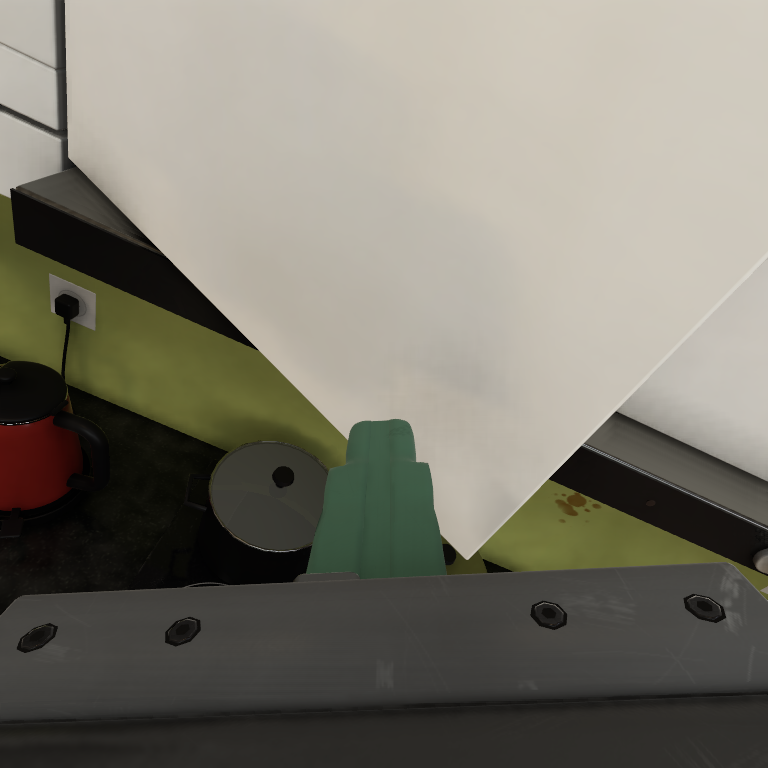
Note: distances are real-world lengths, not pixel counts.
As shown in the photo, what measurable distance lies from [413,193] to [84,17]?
23.3cm

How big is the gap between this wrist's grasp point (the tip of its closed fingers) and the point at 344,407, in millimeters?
65

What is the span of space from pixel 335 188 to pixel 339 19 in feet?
0.177

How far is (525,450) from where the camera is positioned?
0.562ft

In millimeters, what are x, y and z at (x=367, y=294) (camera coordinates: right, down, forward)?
(-7, -36, 195)

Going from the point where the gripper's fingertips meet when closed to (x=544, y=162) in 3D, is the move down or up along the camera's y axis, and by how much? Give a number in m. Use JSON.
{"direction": "up", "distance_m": 0.085}

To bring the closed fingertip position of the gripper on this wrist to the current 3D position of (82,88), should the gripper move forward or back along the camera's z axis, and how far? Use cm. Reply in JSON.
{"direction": "forward", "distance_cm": 11.8}

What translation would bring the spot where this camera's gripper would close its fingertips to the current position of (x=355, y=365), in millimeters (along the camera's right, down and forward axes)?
(-12, -29, 48)

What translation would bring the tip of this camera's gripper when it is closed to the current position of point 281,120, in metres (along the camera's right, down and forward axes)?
(-0.041, -0.128, 0.032)

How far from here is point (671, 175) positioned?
12.1 centimetres

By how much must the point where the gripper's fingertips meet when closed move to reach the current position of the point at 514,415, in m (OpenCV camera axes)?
(0.047, -0.010, 0.007)

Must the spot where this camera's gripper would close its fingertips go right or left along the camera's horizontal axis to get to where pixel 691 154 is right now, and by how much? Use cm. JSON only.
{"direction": "right", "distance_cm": 7.6}

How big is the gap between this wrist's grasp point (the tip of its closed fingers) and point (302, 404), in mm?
729

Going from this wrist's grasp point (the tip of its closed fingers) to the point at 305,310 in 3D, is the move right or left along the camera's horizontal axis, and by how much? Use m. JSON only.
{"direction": "left", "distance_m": 0.036}

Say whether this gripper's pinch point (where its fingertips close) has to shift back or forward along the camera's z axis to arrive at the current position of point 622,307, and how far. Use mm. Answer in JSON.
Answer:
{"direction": "back", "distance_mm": 25}

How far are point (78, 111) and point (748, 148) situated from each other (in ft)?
1.124

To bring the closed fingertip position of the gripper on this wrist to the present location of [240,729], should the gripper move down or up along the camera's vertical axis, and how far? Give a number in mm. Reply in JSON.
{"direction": "down", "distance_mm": 17}

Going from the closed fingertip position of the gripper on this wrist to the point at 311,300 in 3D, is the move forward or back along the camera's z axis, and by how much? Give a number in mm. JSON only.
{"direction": "forward", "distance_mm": 53}

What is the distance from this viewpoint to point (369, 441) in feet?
0.471

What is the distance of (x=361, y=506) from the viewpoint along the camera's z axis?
0.113 m
